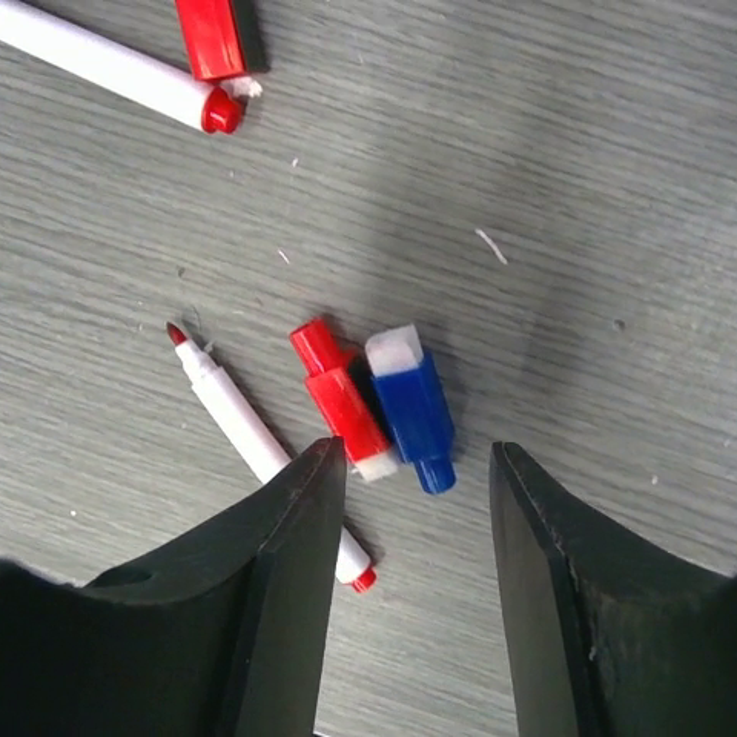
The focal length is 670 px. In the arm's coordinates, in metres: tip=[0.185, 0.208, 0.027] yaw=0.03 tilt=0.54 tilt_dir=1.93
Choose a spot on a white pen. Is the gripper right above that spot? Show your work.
White pen: at (220, 395)
Spot straight below the gripper: (418, 443)
Offset right in the picture ≈ -0.051 m
Offset up in the picture ≈ 0.007 m
Picture right, in the arm's axes = (cos(yaw), sin(yaw)) = (cos(0.03), sin(0.03)) = (1.000, 0.030)
Picture up, in the arm's axes = (-sin(yaw), cos(yaw)) = (-0.030, 1.000)
Move = offset right * picture right + offset up * picture up = -0.051 * (1.000, 0.030) + 0.007 * (-0.030, 1.000) = (-0.051, 0.005) m
Goal = tip + move = (0.185, 0.208) + (-0.051, 0.005) = (0.134, 0.213) m
Distance to move = sqrt((-0.051)^2 + 0.005^2) = 0.051 m
Lined up (within 0.02 m)? 0.051 >= 0.02, so no
